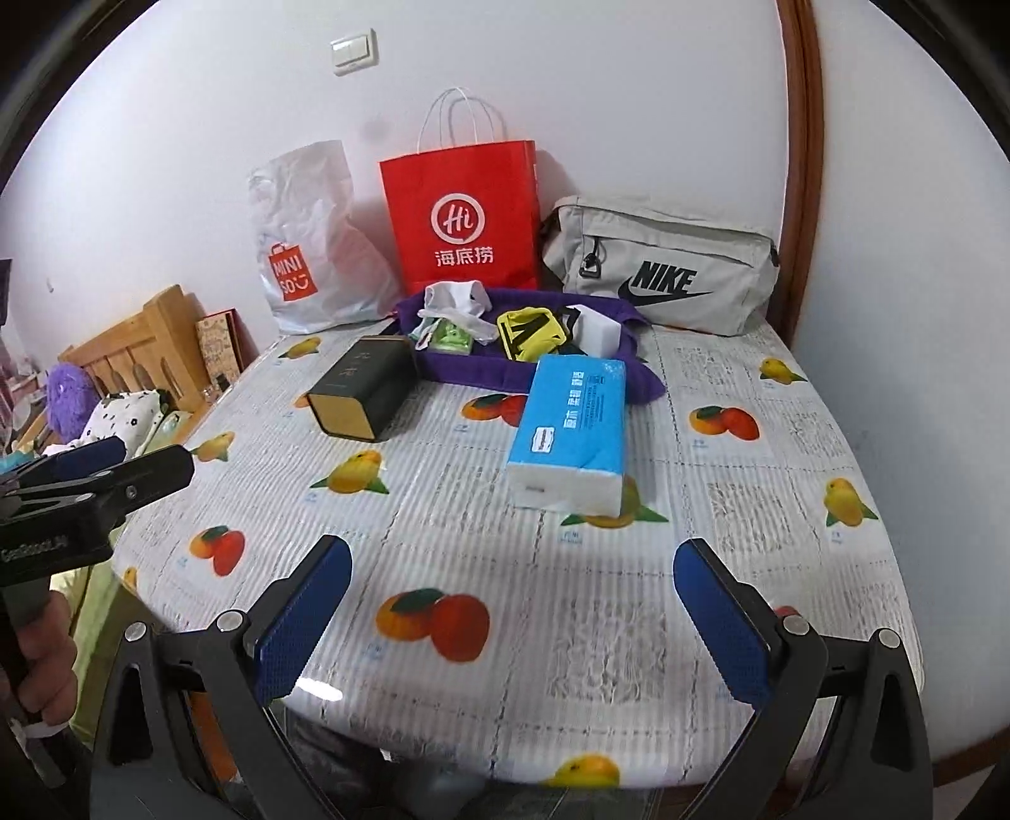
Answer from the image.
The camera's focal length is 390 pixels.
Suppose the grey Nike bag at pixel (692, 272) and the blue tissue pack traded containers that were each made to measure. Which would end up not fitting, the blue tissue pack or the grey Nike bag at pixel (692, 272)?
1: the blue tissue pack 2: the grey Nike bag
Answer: 2
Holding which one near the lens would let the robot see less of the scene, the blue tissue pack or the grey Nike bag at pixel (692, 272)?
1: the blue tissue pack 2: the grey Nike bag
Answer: 2
